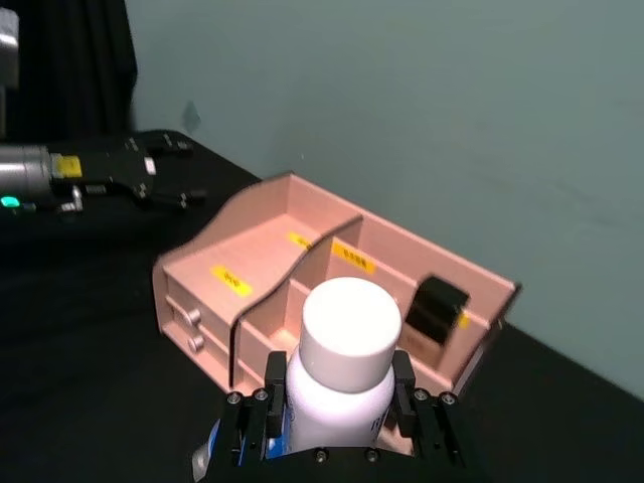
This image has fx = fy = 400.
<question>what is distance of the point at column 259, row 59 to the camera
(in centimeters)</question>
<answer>The point at column 259, row 59 sits about 67.6 centimeters away.</answer>
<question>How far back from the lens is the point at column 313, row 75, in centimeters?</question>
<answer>I'd estimate 61.0 centimeters.</answer>
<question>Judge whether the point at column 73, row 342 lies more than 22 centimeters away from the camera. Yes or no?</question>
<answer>Yes.</answer>
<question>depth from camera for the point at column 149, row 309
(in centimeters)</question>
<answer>44.0 centimeters or so.</answer>
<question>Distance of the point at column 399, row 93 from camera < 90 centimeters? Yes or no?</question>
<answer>Yes.</answer>
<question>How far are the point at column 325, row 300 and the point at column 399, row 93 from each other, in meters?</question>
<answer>Looks like 0.458 meters.</answer>
